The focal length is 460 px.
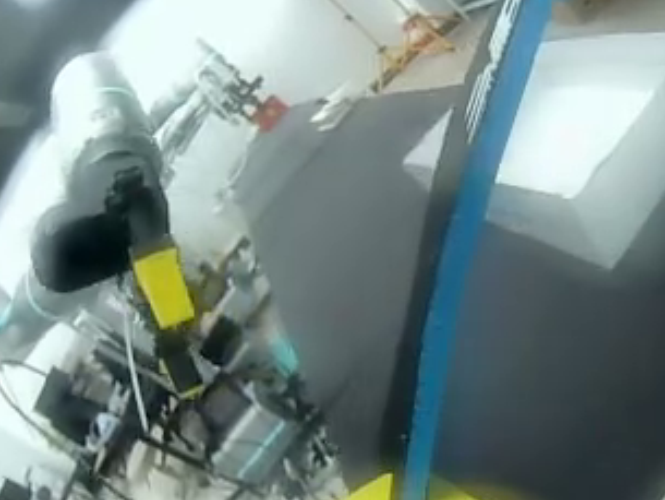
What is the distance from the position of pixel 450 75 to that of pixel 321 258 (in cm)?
326.1

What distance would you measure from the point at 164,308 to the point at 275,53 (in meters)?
4.577

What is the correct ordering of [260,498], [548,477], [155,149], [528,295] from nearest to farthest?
1. [548,477]
2. [155,149]
3. [528,295]
4. [260,498]

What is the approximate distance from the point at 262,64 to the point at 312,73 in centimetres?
52.2

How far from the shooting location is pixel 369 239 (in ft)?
2.874

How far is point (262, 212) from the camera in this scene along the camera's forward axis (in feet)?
5.877

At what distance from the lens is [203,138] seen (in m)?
4.141

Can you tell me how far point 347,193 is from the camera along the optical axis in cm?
114.8

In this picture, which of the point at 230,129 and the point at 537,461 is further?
the point at 230,129

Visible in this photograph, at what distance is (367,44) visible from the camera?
4.534 m

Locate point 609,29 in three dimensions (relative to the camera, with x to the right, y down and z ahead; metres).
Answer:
(1.622, -1.450, 2.257)

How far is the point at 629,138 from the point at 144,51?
458.0cm

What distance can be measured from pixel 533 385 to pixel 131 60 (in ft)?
15.184

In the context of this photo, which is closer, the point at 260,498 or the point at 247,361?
the point at 260,498

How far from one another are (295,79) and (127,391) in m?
3.429

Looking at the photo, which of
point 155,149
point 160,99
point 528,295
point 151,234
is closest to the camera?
point 151,234

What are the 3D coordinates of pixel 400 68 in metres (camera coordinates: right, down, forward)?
(0.660, -1.979, 4.709)

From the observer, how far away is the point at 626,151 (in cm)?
36.4

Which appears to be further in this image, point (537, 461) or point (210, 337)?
point (210, 337)

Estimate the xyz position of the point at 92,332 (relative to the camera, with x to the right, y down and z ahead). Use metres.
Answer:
(-1.130, 0.340, 1.916)

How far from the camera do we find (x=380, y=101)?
4.986 ft

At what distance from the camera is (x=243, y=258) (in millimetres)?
4275

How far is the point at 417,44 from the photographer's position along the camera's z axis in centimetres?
465.7
